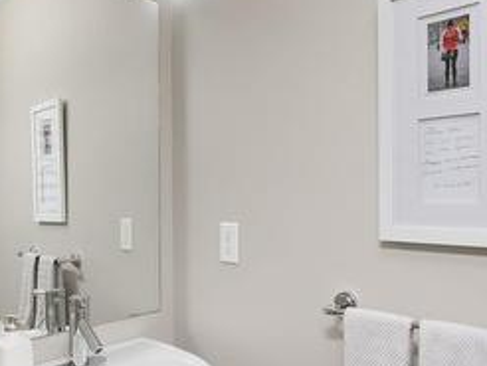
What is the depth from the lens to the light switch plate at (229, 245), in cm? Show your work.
Opposite edges: (229, 221), (229, 264)
Physical size across the line of sight: about 12.5 cm
Size in pixels = 264 - 221 = 43 px
Focal length: about 480 px
Distance from the camera = focal length * physical size / size in pixels = 480 * 12.5 / 43 = 139.5 cm
